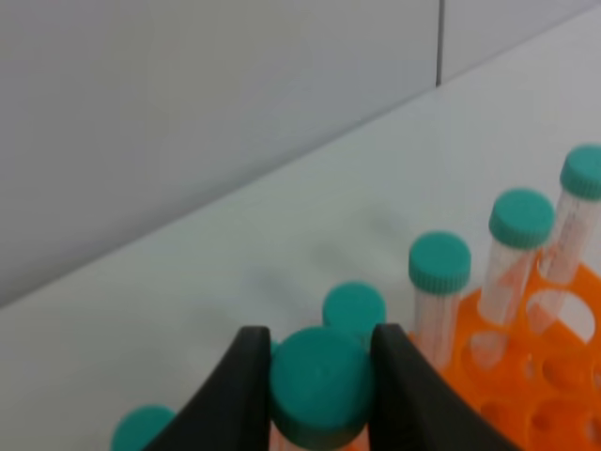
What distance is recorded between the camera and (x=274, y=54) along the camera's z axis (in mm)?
352

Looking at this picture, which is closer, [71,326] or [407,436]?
[407,436]

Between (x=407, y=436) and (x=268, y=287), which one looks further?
(x=268, y=287)

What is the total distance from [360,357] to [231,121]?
281 mm

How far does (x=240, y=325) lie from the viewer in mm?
333

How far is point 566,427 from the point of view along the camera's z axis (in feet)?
0.790

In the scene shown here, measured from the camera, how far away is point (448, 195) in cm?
37.7

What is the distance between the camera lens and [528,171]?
38.2 centimetres

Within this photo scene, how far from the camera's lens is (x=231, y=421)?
0.258ft

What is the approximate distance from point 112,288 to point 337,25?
219mm

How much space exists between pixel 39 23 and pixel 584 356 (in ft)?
0.936

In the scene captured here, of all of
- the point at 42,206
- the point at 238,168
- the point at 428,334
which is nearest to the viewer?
the point at 428,334

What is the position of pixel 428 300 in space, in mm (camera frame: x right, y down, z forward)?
(44, 26, 195)

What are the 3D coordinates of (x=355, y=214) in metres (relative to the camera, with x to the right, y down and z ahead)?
(0.037, -0.005, 0.377)

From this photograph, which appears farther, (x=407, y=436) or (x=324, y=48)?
(x=324, y=48)

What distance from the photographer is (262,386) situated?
0.330 ft

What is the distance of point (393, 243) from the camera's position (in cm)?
35.7

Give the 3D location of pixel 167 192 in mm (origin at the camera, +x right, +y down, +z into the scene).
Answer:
(-87, -20, 376)

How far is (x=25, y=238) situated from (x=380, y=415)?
298mm

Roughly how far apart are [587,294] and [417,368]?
185 mm

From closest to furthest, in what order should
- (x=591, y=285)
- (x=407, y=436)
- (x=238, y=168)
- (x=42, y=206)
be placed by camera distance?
1. (x=407, y=436)
2. (x=591, y=285)
3. (x=42, y=206)
4. (x=238, y=168)

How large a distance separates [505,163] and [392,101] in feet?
0.326

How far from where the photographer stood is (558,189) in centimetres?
36.9
